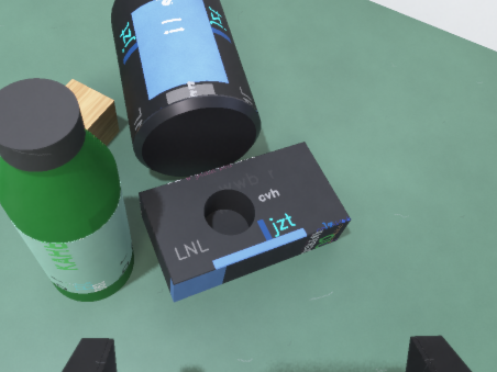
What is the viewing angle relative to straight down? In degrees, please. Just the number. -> 31
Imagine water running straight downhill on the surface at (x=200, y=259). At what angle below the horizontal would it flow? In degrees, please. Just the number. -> 0
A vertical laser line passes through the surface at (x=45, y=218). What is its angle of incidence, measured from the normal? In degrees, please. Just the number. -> 69
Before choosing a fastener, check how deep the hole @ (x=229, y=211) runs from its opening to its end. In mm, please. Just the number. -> 24
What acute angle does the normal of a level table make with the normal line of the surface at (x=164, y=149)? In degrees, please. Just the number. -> 90
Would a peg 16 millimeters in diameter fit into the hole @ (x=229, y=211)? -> Yes
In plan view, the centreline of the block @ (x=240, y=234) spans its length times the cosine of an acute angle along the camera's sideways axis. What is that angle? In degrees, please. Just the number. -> 24
